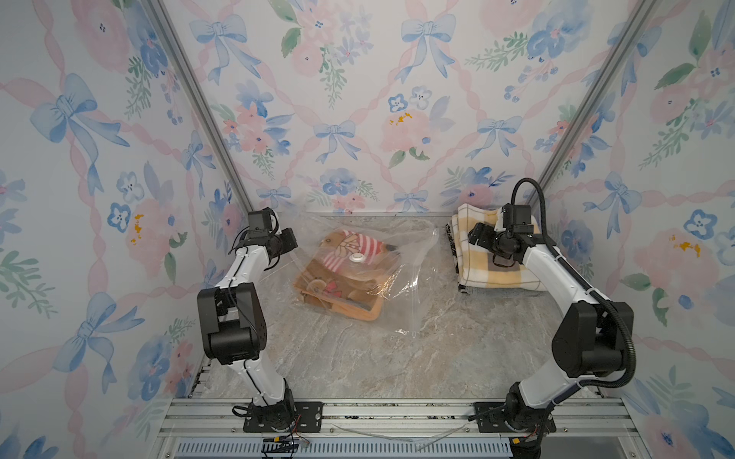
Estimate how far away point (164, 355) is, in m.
0.75
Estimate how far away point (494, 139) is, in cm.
100.9
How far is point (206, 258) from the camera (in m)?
0.94
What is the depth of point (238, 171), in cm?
109.6
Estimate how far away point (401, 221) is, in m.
1.22
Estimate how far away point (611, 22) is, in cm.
75.2
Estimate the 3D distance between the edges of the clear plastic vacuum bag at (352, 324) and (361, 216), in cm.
48.7
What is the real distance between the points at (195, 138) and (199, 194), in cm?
17.4
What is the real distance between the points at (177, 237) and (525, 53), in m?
1.10
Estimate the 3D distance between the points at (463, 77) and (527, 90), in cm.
20.5
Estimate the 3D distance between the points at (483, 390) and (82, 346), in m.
0.92
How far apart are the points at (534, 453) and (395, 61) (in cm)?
111.3
